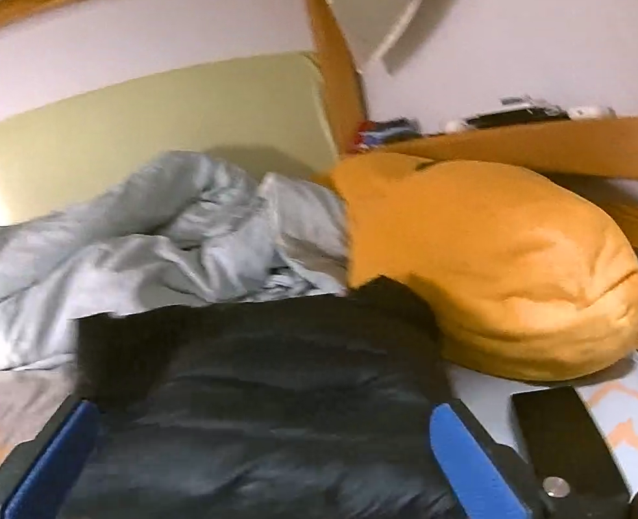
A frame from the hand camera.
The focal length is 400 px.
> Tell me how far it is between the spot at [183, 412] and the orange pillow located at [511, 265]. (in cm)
approx. 28.0 cm
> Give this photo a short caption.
Gripper over a messy bed
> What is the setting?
It looks like a bed in a corner, with a padded headboard and a wooden ledge.
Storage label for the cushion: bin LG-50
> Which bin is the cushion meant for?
The cushion is meant for bin LG-50.
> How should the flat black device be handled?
Gently, by its edges
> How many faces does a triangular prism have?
A triangular prism has five faces.
